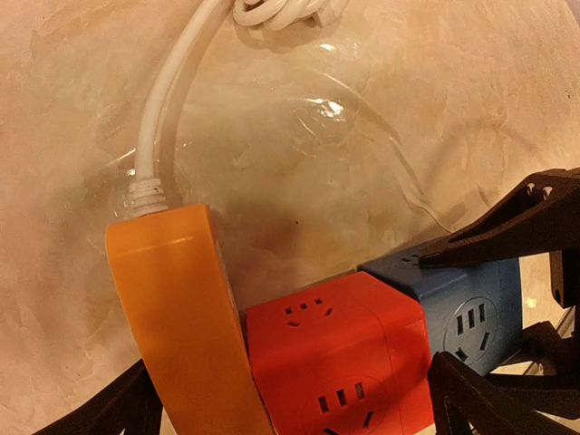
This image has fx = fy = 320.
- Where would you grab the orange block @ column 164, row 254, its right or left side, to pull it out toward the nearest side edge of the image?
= left
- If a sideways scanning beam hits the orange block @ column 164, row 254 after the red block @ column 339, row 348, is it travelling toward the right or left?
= left
